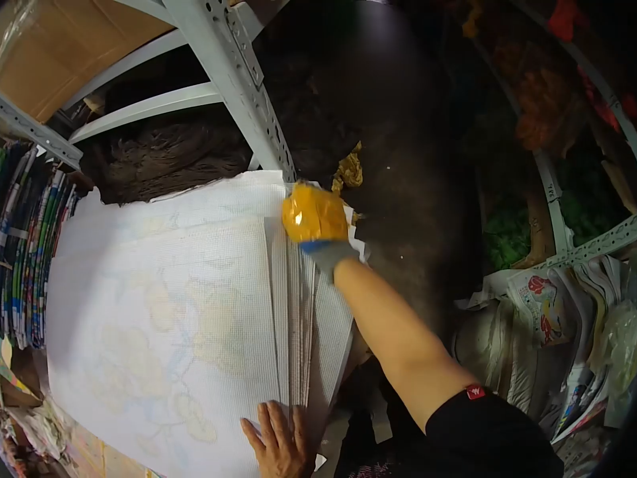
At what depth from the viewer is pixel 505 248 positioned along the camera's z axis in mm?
782

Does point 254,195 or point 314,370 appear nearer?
point 314,370

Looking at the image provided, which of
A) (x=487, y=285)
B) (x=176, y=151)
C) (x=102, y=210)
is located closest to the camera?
(x=176, y=151)

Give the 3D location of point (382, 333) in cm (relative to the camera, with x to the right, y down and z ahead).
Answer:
(7.5, 10.6, 26.0)

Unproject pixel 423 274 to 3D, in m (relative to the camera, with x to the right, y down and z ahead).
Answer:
(0.500, 0.161, 1.085)

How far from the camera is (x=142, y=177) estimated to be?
1.103ft

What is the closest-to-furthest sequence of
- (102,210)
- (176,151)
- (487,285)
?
(176,151)
(102,210)
(487,285)

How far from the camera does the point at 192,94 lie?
22.6cm

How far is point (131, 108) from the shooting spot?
0.774 ft

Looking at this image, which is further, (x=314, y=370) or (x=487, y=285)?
(x=487, y=285)

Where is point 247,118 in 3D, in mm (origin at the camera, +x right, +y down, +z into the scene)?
(-76, -138, 247)

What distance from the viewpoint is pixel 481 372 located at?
0.646 meters

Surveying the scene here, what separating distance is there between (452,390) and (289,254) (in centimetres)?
26.3

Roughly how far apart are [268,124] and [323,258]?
18.3 cm

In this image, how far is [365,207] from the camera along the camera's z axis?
1244 millimetres

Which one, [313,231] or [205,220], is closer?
[313,231]

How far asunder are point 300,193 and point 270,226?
2.52 inches

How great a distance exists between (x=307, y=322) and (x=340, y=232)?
128 mm

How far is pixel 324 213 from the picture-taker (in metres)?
0.312

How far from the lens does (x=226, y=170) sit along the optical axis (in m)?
0.357

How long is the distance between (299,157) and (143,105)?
10.31 inches

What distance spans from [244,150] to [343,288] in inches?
9.86

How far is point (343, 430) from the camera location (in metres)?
0.839
